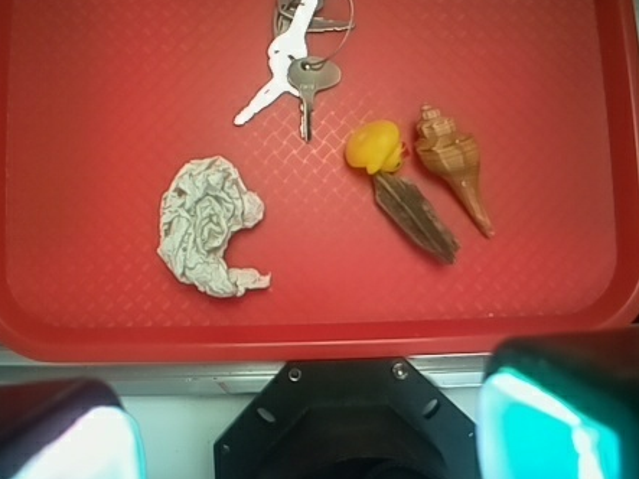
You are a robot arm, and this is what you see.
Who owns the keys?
The photo can't show who owns the keys.
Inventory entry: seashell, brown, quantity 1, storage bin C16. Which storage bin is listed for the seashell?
Bin C16
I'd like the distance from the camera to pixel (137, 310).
about 29.0 cm
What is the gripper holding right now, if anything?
Nothing
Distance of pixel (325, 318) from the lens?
about 29.2 cm
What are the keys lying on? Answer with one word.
Tray
